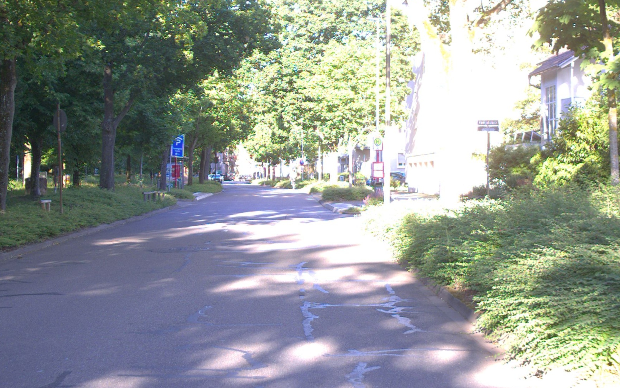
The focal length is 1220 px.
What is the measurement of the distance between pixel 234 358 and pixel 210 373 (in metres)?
0.75

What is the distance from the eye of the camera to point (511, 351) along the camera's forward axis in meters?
10.7

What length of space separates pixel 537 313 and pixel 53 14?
20.3m

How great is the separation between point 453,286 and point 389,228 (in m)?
11.6

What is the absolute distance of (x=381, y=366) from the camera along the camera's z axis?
9821 millimetres

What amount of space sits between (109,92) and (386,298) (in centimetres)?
3785

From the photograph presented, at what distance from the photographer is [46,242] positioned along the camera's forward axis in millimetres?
25785

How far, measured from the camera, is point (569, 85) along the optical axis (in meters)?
50.1

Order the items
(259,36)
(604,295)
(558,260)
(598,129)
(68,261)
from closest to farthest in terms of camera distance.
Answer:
(604,295)
(558,260)
(68,261)
(598,129)
(259,36)

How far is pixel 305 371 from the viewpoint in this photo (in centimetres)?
949

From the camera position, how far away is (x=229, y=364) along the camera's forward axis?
387 inches

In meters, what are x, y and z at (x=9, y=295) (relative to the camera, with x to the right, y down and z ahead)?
(-3.83, 1.28, 15.56)

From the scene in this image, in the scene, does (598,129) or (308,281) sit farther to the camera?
(598,129)

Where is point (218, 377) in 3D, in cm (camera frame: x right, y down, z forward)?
(-69, 139, 929)

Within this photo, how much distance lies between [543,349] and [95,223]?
24.1 meters

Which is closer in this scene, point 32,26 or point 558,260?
point 558,260

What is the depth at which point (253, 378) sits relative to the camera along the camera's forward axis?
9.24m

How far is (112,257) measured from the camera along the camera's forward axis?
2238 cm

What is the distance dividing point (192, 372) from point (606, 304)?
124 inches

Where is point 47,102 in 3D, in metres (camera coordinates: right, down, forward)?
(-10.76, -3.71, 49.85)

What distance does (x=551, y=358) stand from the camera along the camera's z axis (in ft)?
30.1

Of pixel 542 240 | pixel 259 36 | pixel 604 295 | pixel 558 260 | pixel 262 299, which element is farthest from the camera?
pixel 259 36

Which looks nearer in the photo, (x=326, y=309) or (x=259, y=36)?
(x=326, y=309)
